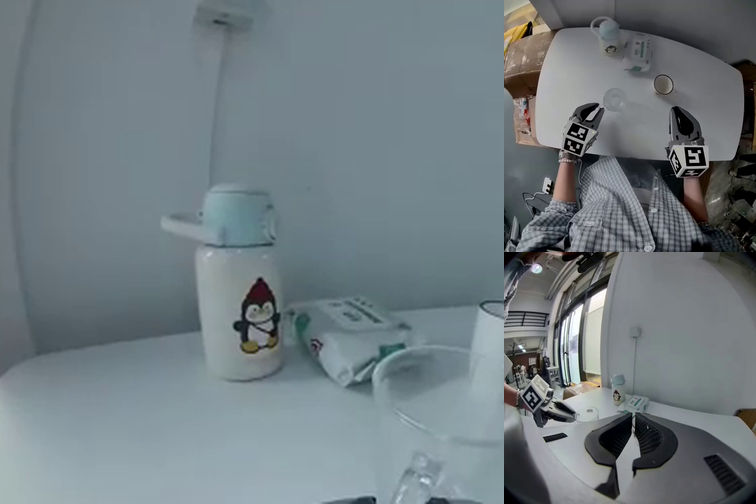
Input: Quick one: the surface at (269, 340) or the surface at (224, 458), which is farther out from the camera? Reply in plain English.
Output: The surface at (269, 340), I'd say.
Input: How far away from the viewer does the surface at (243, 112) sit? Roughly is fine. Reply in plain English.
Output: The camera is 21 inches from the surface at (243, 112).
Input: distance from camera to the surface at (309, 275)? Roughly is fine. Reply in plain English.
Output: It's 23 inches away.
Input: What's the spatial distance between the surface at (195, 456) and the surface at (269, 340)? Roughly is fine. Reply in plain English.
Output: The distance is about 5 inches.
